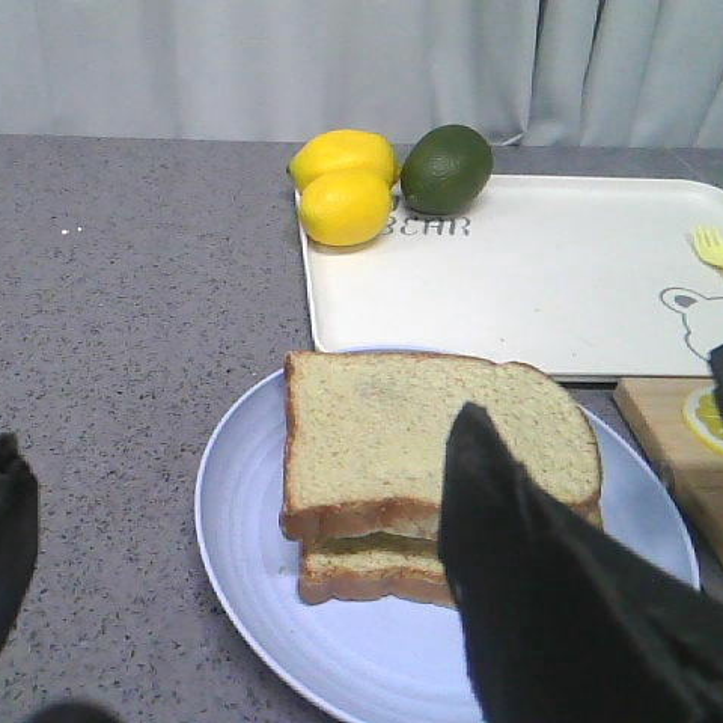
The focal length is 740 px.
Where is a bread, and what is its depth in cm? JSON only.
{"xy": [369, 413], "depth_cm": 34.8}
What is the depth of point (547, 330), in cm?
49.9
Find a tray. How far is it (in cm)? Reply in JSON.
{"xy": [574, 277], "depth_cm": 55.2}
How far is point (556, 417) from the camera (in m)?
0.361
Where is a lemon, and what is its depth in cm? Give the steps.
Pixel: (347, 204)
Opposite edges: (298, 207), (390, 207)
Size in the image = 390 - 298 = 92 px
True size ≈ 6.9 cm
Distance = focal length * true size / size in the image = 740 * 6.9 / 92 = 55.5 cm
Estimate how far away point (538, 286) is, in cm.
54.0
